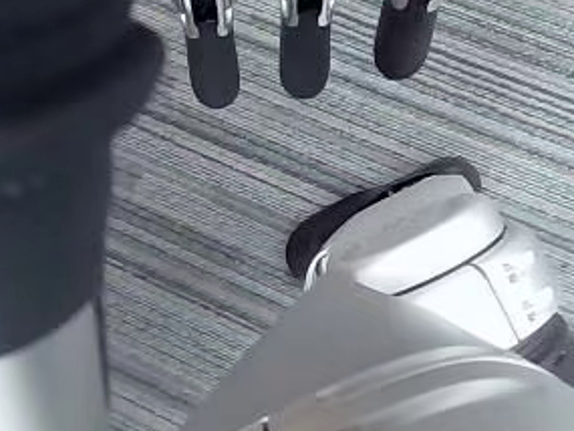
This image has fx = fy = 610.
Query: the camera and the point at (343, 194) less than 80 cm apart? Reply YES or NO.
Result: YES
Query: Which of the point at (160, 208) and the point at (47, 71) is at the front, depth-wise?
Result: the point at (47, 71)
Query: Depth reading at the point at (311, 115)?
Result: 60.1 cm
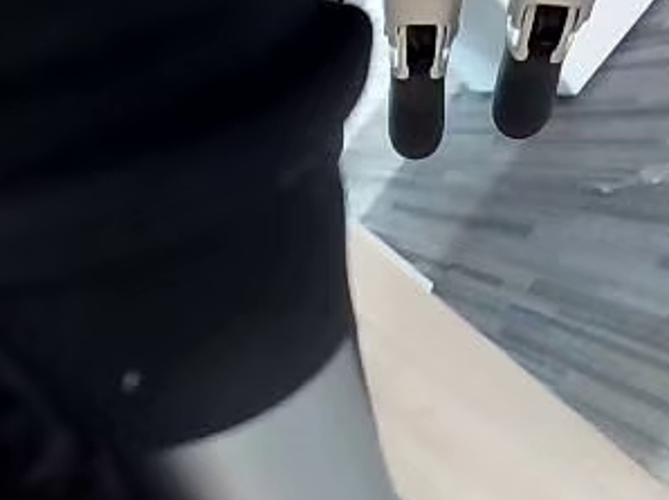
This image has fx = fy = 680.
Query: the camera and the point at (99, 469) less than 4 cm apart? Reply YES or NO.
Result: NO
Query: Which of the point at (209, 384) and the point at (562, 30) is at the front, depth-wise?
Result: the point at (209, 384)
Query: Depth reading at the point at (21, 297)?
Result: 4.6 cm
